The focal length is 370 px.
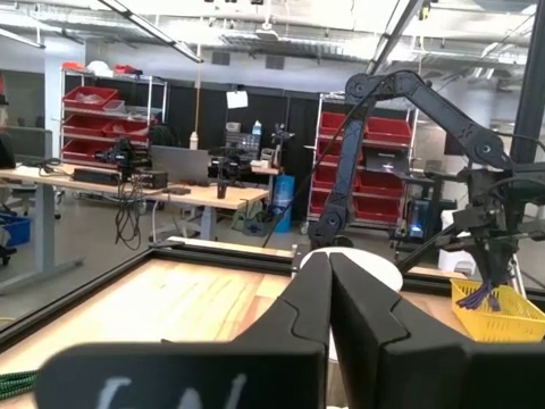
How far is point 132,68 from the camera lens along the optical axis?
4.927m

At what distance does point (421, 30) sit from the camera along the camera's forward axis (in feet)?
13.621

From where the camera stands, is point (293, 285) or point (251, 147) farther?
point (251, 147)

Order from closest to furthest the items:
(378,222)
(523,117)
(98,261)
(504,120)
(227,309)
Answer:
1. (227,309)
2. (523,117)
3. (98,261)
4. (378,222)
5. (504,120)

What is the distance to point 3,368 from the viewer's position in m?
0.416

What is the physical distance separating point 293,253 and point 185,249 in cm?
25.1

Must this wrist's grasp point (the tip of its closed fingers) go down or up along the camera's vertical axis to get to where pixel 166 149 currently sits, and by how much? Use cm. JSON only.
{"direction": "up", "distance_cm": 37.9}

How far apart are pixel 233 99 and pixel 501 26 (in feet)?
10.926

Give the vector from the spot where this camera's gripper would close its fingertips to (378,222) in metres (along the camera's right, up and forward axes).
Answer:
(1.232, -0.188, 4.136)

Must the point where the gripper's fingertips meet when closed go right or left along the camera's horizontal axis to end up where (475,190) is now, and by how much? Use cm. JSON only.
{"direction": "right", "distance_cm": 34.8}

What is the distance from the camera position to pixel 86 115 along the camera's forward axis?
4.854 m

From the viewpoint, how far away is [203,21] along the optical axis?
485.4cm

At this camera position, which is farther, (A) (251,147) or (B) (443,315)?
(A) (251,147)

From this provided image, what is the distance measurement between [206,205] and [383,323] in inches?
77.51

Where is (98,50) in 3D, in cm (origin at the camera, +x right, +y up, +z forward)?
(-239.6, 212.2, 522.4)

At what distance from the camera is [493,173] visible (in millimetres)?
625

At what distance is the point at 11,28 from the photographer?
511.3cm

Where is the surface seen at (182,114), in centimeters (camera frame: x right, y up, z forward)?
(-118.4, 119.2, 495.4)

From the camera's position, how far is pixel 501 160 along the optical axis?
60.7 centimetres

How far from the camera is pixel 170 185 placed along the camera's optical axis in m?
2.313

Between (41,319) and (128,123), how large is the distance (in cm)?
468.8

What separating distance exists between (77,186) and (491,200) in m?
2.137

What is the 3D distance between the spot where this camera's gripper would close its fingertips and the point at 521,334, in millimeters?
572

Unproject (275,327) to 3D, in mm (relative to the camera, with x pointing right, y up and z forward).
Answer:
(1, -21, 63)

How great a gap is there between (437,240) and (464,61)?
195.24 inches

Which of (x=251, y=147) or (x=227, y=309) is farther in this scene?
(x=251, y=147)

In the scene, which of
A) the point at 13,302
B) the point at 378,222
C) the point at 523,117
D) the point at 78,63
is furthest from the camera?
the point at 78,63
